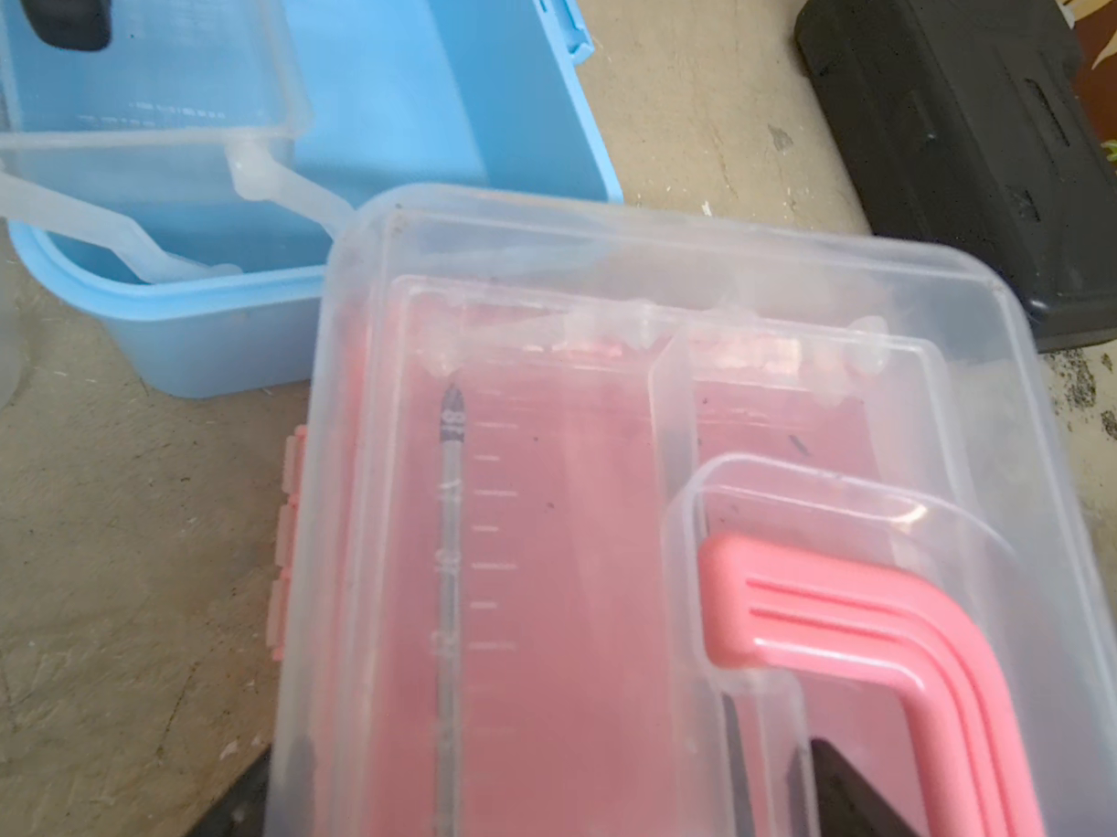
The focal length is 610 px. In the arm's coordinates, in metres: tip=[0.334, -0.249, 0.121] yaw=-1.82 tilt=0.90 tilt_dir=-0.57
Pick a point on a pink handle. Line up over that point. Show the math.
Pink handle: at (799, 611)
Where the gripper would land: (425, 733)
Error right in the image ≈ 0.041 m
Error up in the image ≈ 0.024 m
Image right, in the arm's axes = (cos(yaw), sin(yaw)) = (cos(-1.82), sin(-1.82)) = (-0.247, -0.969)
Image up, in the arm's axes = (-sin(yaw), cos(yaw)) = (0.969, -0.247)
Move = error right × image right + error up × image up = 0.041 × (-0.247, -0.969) + 0.024 × (0.969, -0.247) = (0.013, -0.046) m
Target = tip + move = (0.334, -0.249) + (0.013, -0.046) = (0.347, -0.295) m
Distance to move = √(0.013² + (-0.046)²) = 0.048 m
Lined up already (within 0.02 m)? 0.048 ≥ 0.02, so no
